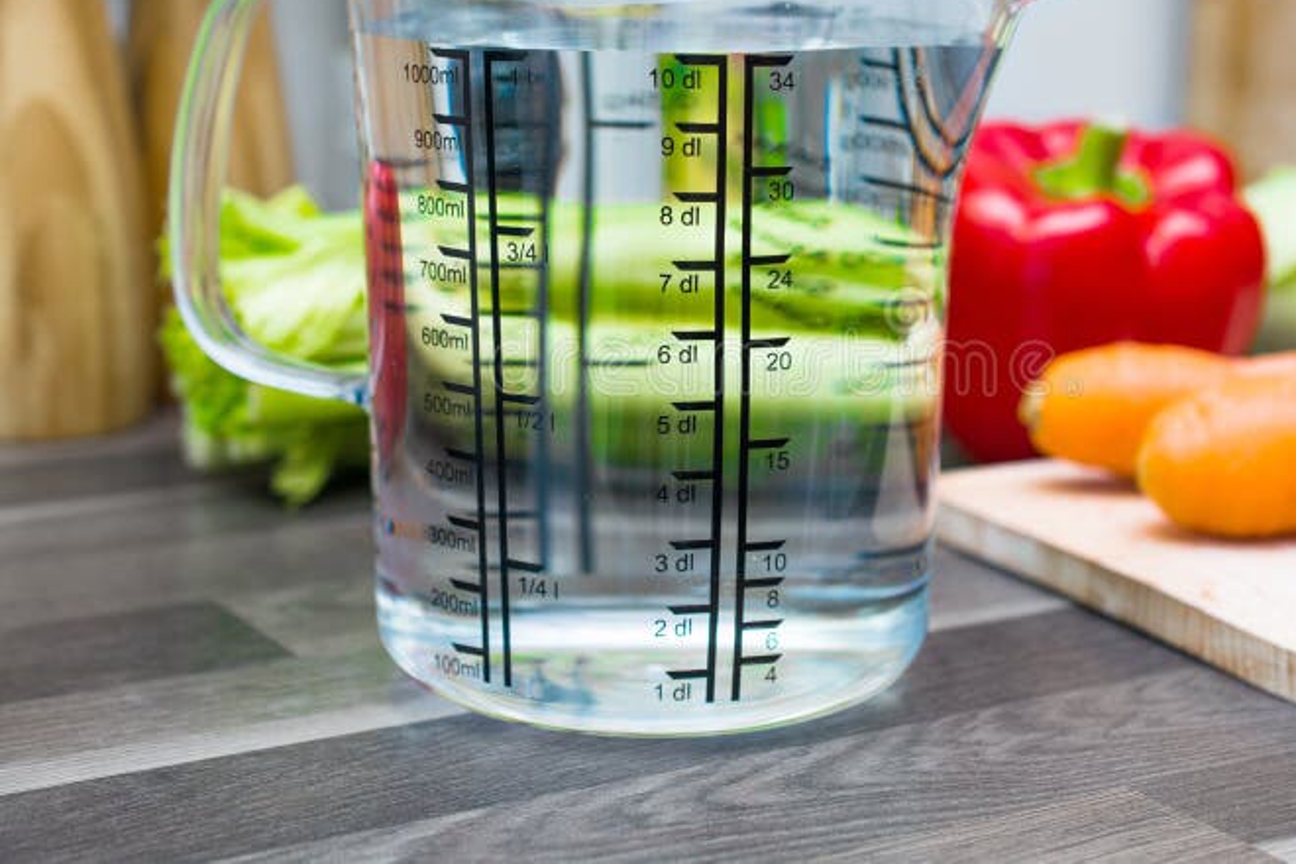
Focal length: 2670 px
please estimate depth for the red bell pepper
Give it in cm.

67.6 centimetres

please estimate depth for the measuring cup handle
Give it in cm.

51.4 centimetres

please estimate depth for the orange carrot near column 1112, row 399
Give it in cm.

60.7 centimetres

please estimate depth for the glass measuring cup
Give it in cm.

46.3 centimetres

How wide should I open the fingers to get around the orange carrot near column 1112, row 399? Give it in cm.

3.0 centimetres

